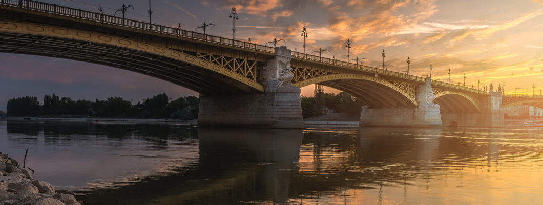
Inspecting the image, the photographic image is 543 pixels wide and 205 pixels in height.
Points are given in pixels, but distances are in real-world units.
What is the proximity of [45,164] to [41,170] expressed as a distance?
1.93 meters

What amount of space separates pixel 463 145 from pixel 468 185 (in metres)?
20.0

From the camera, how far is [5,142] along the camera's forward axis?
84.3 feet

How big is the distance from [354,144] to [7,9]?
30.8 m

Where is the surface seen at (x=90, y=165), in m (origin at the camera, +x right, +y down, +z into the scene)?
(-6.99, 2.44, 13.70)

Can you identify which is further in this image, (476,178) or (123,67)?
(123,67)

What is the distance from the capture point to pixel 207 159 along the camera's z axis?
16.3m

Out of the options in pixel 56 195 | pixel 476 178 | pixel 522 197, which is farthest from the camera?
pixel 476 178

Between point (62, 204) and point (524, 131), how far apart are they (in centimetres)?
7862

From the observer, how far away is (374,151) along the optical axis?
2122 centimetres

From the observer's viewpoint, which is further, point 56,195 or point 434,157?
point 434,157

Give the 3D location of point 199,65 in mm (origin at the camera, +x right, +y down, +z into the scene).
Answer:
(-8907, -4533, 43938)

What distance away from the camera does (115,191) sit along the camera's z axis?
908 cm

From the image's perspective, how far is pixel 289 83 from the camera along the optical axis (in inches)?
2121

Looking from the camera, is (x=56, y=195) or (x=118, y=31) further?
(x=118, y=31)

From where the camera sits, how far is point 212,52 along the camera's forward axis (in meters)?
47.3

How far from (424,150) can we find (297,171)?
12.9 metres

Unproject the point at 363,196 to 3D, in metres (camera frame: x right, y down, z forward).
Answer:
(2.28, 2.32, 8.80)

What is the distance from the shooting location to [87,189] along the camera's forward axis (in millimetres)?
9305

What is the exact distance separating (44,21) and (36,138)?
11149 millimetres

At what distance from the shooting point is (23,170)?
393 inches

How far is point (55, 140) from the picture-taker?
27391 millimetres

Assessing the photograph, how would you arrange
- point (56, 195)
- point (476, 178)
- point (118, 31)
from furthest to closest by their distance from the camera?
point (118, 31) → point (476, 178) → point (56, 195)
